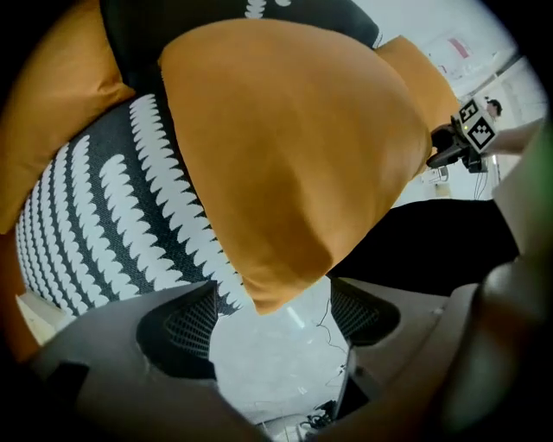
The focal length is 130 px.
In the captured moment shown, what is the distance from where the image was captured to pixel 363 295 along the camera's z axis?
4.5 centimetres

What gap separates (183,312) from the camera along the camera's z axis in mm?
42

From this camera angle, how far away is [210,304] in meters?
0.064

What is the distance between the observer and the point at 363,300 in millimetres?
43

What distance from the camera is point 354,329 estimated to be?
45 mm
